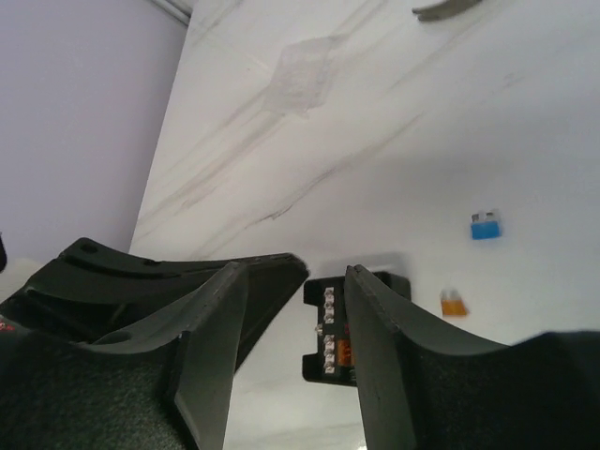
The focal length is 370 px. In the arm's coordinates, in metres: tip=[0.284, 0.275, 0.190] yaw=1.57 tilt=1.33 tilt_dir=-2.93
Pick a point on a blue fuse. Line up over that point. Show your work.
Blue fuse: pixel (484, 222)
Going straight down, the gripper lands at: (452, 316)
Offset right in the picture: about 0.035 m
Offset up in the picture: about 0.065 m
Picture right, in the arm's axes = (cos(yaw), sin(yaw)) = (cos(1.57), sin(1.57)) = (0.001, 1.000)
Picture up, in the arm's axes = (-sin(yaw), cos(yaw)) = (-1.000, 0.001)
Move = offset right * picture right + offset up * picture up = 0.035 * (0.001, 1.000) + 0.065 * (-1.000, 0.001) = (-0.065, 0.035) m
Target = tip + move = (0.284, 0.275) + (-0.065, 0.035) = (0.219, 0.310) m
Length of the move = sqrt((-0.065)^2 + 0.035^2) = 0.074 m
Lined up before moving (within 0.02 m)? 0.074 >= 0.02, so no
